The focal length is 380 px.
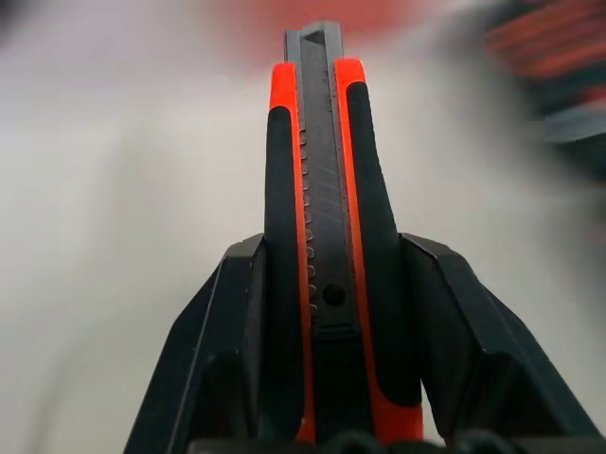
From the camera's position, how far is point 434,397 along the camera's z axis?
6.8 centimetres

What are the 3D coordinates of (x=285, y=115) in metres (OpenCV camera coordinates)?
(-0.005, -0.032, 0.107)

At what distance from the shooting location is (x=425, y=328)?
7.3cm

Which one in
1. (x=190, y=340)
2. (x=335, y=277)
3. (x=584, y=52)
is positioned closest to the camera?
(x=190, y=340)

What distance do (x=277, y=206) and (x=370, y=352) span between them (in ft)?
0.134

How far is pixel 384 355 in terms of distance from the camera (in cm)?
7.7

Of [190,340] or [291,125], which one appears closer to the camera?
[190,340]

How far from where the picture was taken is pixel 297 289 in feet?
0.275

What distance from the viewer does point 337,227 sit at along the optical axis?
3.57 inches

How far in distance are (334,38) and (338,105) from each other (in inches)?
1.16

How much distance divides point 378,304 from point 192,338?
1.57 inches

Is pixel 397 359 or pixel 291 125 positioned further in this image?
pixel 291 125

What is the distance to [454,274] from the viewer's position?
6.8 centimetres

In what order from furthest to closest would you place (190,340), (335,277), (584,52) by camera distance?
1. (584,52)
2. (335,277)
3. (190,340)

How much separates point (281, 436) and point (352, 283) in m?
0.034

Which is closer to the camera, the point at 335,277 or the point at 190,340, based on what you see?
the point at 190,340

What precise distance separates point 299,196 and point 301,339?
0.036m

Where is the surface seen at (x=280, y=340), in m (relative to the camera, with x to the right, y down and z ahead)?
(-0.005, 0.024, 0.080)

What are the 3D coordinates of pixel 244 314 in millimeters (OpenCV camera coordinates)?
(-10, 15, 63)

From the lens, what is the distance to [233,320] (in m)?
0.062

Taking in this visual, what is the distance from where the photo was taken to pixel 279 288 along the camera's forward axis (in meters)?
0.085

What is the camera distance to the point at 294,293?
0.084 metres
